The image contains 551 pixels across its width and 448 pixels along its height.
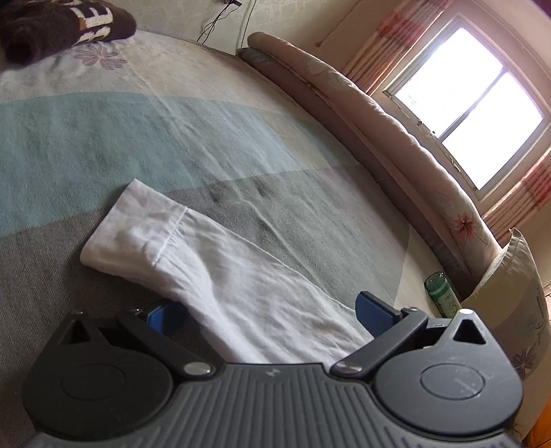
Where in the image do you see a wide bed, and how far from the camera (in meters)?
[214, 145], 0.287 meters

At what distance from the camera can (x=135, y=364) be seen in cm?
5.8

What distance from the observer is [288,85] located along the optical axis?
2.674 feet

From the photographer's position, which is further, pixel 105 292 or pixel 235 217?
pixel 235 217

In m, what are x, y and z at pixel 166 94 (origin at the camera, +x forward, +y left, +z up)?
(0.305, 0.152, 0.196)

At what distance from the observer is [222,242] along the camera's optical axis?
19.5cm

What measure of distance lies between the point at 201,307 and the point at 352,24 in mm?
2692

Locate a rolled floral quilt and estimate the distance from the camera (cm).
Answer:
[406, 145], 66.0 cm

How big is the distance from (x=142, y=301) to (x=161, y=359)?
72 millimetres

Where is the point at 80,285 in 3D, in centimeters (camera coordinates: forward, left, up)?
(11.1, 10.8, -3.0)

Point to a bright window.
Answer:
(468, 103)

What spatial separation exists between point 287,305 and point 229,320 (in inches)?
2.18

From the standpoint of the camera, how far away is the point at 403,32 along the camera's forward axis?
1.597 meters

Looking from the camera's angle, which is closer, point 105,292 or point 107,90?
point 105,292

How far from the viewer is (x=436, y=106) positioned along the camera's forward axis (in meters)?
1.909

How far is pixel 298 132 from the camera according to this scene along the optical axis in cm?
54.2

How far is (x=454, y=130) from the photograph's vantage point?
6.154 feet

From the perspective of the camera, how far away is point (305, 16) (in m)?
1.489

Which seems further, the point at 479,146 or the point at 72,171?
the point at 479,146

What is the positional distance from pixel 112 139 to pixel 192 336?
185mm
